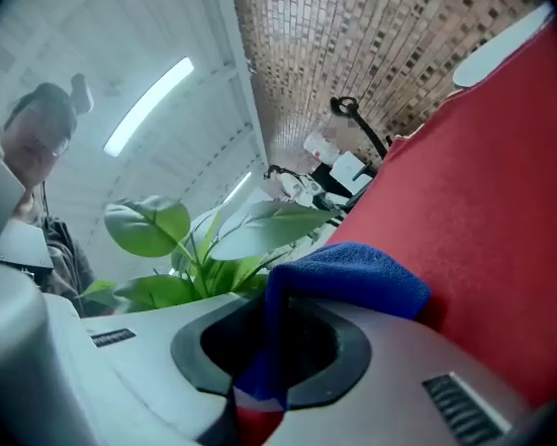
Compute the depth of pixel (172, 106) in camera coordinates. Reply in plain English. Answer: Relative to the camera, pixel (172, 106) sits at a depth of 186 centimetres.
Does the camera see pixel (218, 156) from a shorter distance than pixel (195, 164)? Answer: no
Let me check the distance from pixel (172, 106) to pixel (195, 164). Reply in plain English. Answer: Going straight from pixel (172, 106) to pixel (195, 164) covers 171 centimetres.
What's the depth of pixel (327, 157) in this frame? Reply in plain English. Answer: Pixel (327, 157) sits 214 centimetres from the camera.
